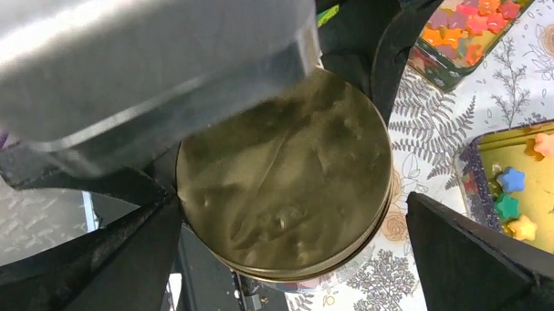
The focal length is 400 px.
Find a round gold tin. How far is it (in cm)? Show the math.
Pixel: (284, 169)
Endpoints: (199, 236), (388, 136)
Span in the image = sqrt((388 - 199)^2 + (236 - 136)^2) = 214 px
True span: about 7.8 cm
Distance = focal length * true span / span in the image = 400 * 7.8 / 214 = 14.6 cm
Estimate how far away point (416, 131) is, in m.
0.384
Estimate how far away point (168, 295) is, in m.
0.362
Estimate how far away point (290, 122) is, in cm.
14.9
